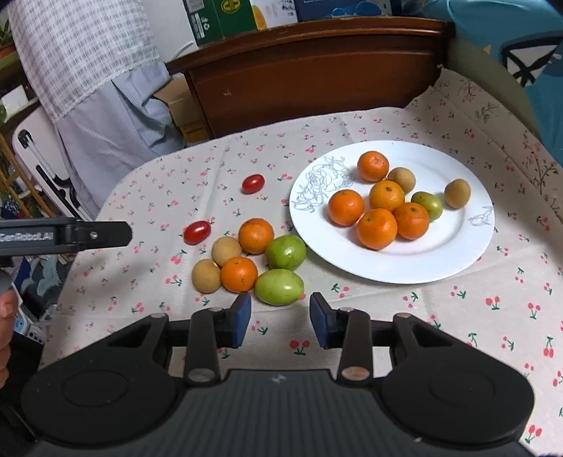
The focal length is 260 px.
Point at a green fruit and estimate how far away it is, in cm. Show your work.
Location: (278, 288)
Endpoints: (254, 287), (304, 287)
Span in the image = 304 - 254 = 50 px
Real span: about 3.7 cm
Depth = focal length * real span / span in the image = 260 * 3.7 / 50 = 19.2 cm
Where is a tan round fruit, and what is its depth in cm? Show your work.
Location: (225, 248)
Endpoints: (212, 257), (237, 241)
Span in the image = sqrt((237 - 212)^2 + (257 - 241)^2) = 30 px
Real span: about 2.6 cm
Depth = focal length * real span / span in the image = 260 * 2.6 / 30 = 22.5 cm
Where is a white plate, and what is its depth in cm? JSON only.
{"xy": [454, 242], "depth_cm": 18.4}
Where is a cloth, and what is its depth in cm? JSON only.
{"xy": [497, 284], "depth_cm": 15.2}
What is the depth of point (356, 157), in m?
0.292
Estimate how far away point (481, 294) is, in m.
0.153
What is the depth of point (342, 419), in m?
0.041
